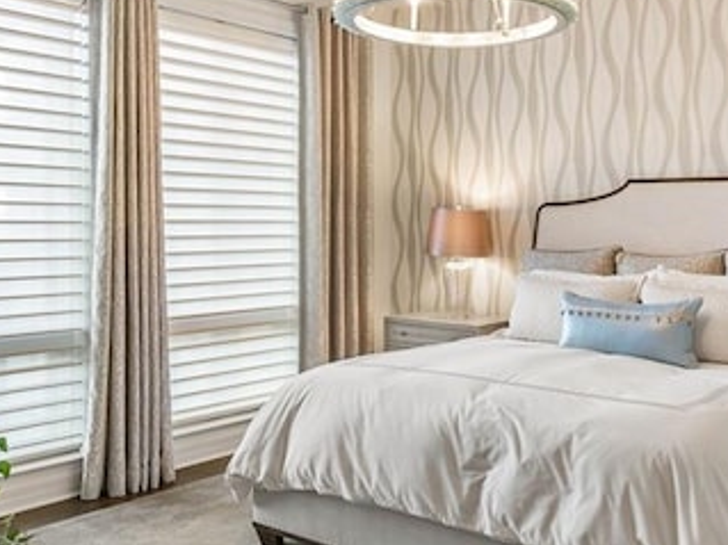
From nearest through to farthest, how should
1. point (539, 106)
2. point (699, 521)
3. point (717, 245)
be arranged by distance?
1. point (699, 521)
2. point (717, 245)
3. point (539, 106)

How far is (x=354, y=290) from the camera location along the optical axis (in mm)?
5292

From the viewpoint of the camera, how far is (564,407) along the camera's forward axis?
259 centimetres

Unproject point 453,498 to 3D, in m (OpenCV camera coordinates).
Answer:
(0.28, 0.70, 2.69)

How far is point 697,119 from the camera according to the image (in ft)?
14.0

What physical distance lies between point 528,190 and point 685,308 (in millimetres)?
1782

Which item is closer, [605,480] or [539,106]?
[605,480]

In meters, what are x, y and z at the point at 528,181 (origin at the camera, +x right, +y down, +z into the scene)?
(0.98, -0.54, 5.00)

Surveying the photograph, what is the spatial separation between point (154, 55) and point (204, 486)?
2.12 meters

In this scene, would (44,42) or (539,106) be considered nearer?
(44,42)

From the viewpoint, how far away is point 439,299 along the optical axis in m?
5.45

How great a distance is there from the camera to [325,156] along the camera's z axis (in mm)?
5141

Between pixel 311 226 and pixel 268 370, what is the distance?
0.88 m

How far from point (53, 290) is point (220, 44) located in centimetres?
161

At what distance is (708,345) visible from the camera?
3.36 meters

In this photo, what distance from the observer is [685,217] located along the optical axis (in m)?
4.23

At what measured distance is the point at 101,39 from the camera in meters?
4.23

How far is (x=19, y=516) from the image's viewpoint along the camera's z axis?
4.07 metres

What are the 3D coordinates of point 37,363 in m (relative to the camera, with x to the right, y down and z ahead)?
(-1.49, 0.42, 4.26)

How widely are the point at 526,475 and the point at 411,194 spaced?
3.25m

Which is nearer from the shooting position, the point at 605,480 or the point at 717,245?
the point at 605,480

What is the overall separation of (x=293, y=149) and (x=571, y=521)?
3352 millimetres

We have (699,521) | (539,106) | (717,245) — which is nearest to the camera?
(699,521)
